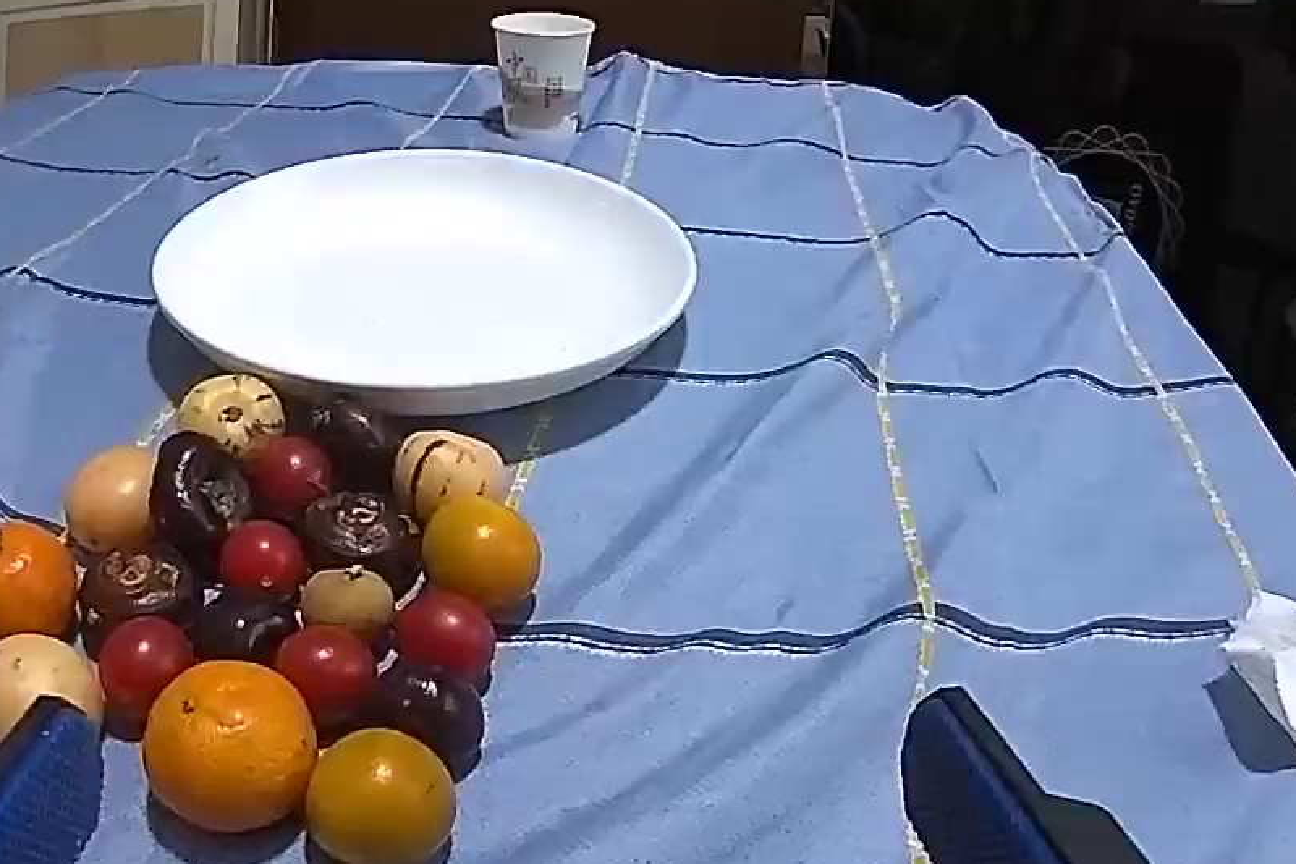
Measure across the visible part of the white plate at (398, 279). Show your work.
Actual size ≈ 25.0 cm
Opposite edges: (154, 283), (694, 283)
Size in pixels = 694 - 154 = 540 px
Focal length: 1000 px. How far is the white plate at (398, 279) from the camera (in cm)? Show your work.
Depth = focal length · actual size / size in pixels = 1000 · 25.0 / 540 = 46.3 cm
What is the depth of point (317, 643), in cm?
27.6
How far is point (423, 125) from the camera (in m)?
0.72
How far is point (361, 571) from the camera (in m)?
0.30
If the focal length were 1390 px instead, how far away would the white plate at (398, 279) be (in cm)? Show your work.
Depth = focal length · actual size / size in pixels = 1390 · 25.0 / 540 = 64.4 cm
